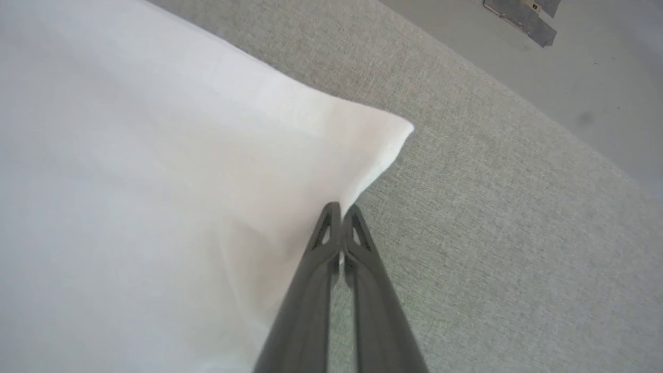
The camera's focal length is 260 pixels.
1. Q: distance between the garment seen at column 150, row 181 and the point at column 517, row 327?
18.3 centimetres
2. Depth of the garment seen at column 150, row 181 from the viewer?
10.5 centimetres
3. How far back from the lens is the point at column 605, row 80?
52.8 centimetres
4. Could you estimate how far the point at column 209, row 87 is from the camera?
11.1 centimetres
5. 19 centimetres: is the point at column 142, row 309 farther than that from the camera?
No
6. Let me know the depth of the point at column 42, row 122.
10.0 centimetres
